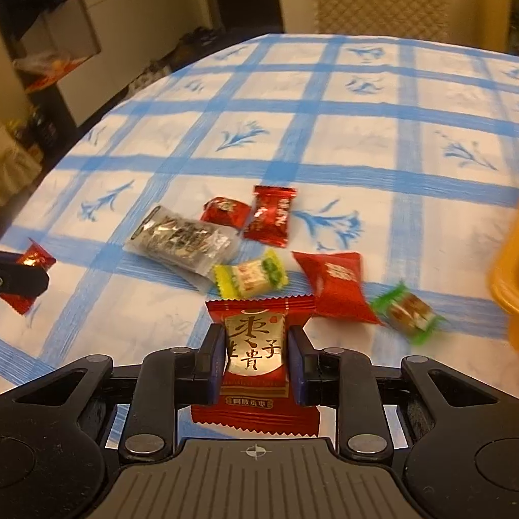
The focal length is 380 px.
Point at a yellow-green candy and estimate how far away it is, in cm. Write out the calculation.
Location: (250, 275)
Endpoints: (216, 287), (284, 267)
Size in the image = √((284 - 216)² + (287 - 267)²) = 71 px
Actual size ≈ 4.7 cm
Distance from the camera = focal length × actual size / size in the image = 380 × 4.7 / 71 = 25.2 cm
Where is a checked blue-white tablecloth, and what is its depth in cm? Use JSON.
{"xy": [357, 136], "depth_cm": 35.5}
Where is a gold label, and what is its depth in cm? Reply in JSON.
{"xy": [254, 352], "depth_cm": 12.9}
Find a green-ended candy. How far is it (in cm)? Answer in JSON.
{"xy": [407, 312], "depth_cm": 20.8}
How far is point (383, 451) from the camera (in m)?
0.055
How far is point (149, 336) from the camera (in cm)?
24.6
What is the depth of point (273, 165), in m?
0.343
